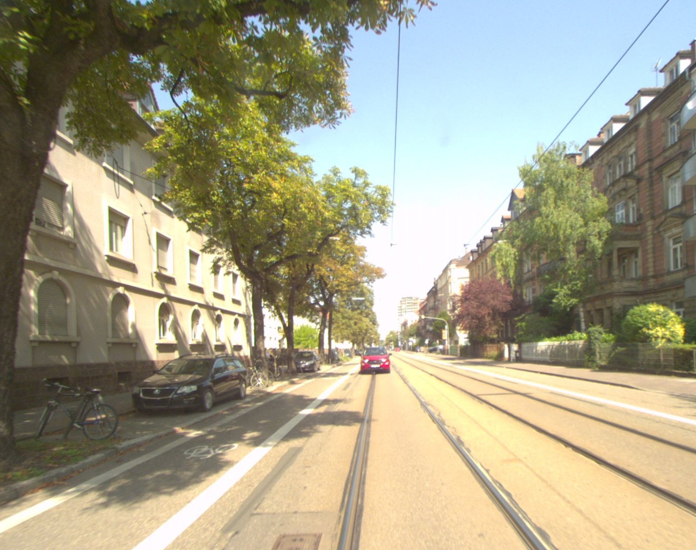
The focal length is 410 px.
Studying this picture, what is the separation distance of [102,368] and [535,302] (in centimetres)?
3427

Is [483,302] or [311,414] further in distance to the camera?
[483,302]

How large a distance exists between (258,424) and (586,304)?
26557 mm

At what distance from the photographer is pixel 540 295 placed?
35.6m

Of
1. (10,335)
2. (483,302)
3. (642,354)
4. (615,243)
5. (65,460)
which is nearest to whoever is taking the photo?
(10,335)

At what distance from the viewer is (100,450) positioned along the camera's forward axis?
22.5ft

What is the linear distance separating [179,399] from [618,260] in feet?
93.4

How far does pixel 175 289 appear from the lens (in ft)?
64.7

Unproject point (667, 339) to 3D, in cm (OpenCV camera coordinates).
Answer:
(1289, 253, 1503)

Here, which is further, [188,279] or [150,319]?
[188,279]

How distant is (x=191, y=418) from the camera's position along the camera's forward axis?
33.2 feet

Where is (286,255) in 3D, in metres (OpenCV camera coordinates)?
(-2.82, -0.81, 20.24)

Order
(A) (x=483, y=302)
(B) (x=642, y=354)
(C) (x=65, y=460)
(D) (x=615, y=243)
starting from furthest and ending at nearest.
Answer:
(A) (x=483, y=302)
(D) (x=615, y=243)
(B) (x=642, y=354)
(C) (x=65, y=460)

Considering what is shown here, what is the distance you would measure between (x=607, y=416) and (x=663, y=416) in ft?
3.77

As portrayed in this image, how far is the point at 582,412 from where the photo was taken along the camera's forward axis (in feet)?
27.7

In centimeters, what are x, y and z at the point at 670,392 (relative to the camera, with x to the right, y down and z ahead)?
(973, 346, 1095)

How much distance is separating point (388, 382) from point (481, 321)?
2658cm

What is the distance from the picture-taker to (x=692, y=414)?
7826 millimetres

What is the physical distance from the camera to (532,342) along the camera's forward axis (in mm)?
27777

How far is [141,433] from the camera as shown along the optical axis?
28.1 ft

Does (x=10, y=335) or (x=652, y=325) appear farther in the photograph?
(x=652, y=325)

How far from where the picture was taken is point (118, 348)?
15117 mm

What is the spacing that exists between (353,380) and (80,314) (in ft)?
37.6
